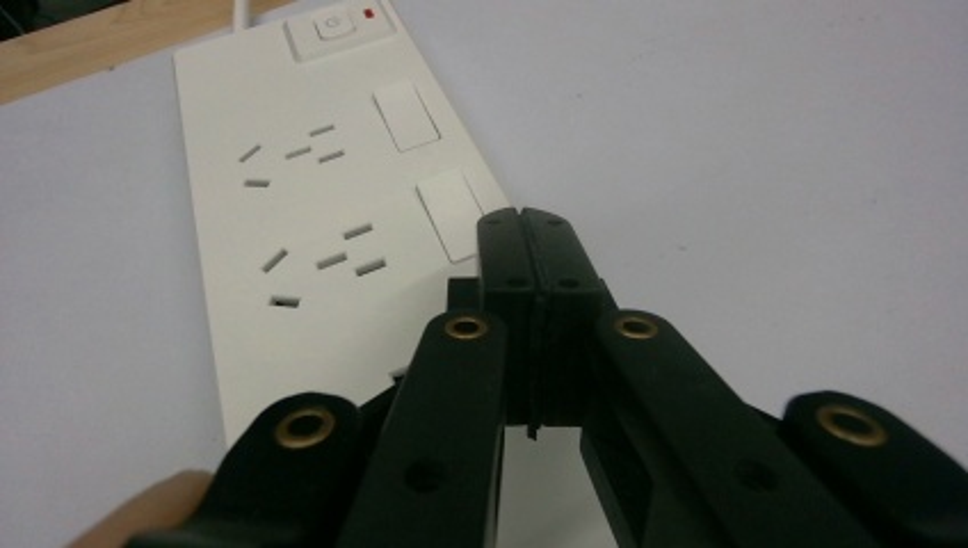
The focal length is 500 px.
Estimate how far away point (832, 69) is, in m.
0.197
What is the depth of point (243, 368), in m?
0.119
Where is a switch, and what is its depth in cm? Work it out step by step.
Pixel: (400, 108)
Opposite edges: (386, 126), (423, 107)
Size in the image = √((423 - 386)² + (126 - 107)²) = 42 px
Real size ≈ 1.4 cm
Distance from the camera = focal length · real size / size in the image = 500 · 1.4 / 42 = 16.7 cm
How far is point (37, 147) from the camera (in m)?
0.205
